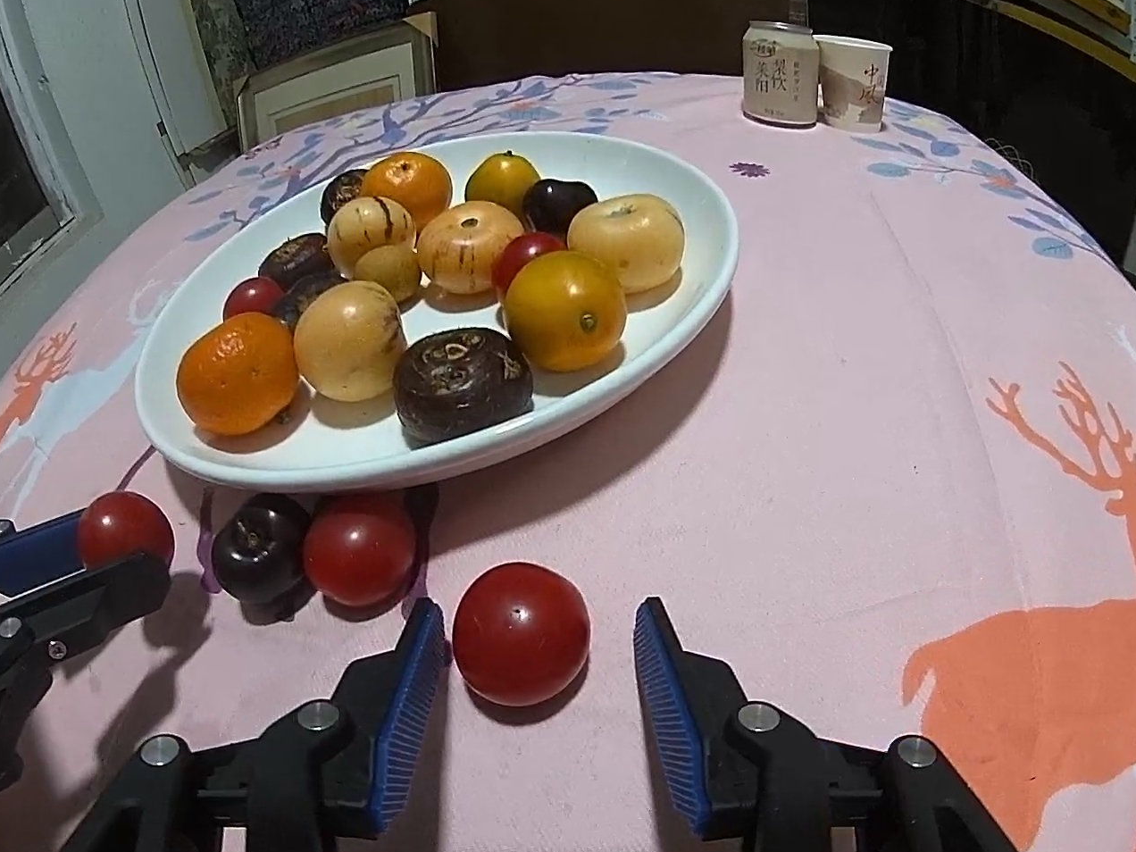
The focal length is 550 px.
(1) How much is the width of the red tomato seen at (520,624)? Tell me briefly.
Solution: I'd say 0.029m.
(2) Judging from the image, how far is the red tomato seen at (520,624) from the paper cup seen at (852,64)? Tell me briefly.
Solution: It's about 0.483m.
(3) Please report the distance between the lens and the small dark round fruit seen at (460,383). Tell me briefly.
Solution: 0.149m or so.
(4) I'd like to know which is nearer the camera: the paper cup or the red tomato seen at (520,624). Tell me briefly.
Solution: That would be the red tomato.
